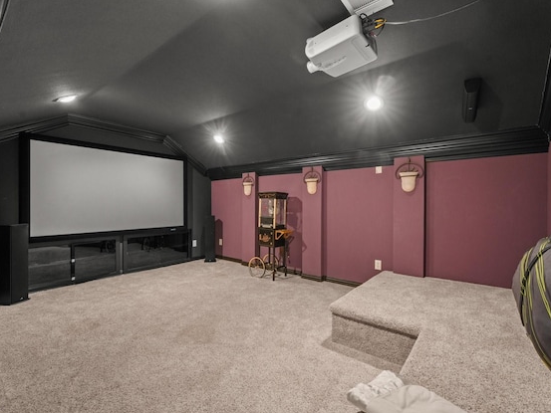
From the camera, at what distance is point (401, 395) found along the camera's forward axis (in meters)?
1.08

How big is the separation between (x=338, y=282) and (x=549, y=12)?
3502 millimetres

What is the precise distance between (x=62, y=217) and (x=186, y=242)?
223 cm

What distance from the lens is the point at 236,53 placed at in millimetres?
2559

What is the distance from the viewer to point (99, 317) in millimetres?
2972

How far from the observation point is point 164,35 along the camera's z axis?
7.37 feet

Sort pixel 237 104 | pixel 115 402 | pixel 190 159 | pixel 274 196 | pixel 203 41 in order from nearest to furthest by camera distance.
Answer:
pixel 115 402 → pixel 203 41 → pixel 237 104 → pixel 274 196 → pixel 190 159

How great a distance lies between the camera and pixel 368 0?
169 centimetres

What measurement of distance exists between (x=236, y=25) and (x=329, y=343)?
271 centimetres

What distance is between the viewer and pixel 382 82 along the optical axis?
110 inches

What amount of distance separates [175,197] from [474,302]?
196 inches

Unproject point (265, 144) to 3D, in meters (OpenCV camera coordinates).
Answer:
(-0.16, -0.99, 4.56)

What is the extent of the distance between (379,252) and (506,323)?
73.5 inches

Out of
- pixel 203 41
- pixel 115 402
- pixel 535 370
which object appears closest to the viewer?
pixel 535 370

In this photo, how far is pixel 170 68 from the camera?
2799 millimetres

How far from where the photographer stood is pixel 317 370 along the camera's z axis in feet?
6.77

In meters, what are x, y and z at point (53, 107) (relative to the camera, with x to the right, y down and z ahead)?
(-2.69, -1.19, 3.45)

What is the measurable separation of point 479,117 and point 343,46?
6.36 ft

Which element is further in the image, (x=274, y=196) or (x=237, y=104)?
(x=274, y=196)

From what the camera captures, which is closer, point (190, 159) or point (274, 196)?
point (274, 196)

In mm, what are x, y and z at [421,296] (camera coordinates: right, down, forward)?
(1385, 849, 2690)

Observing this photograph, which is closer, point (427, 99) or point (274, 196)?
point (427, 99)

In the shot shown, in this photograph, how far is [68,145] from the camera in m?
4.21
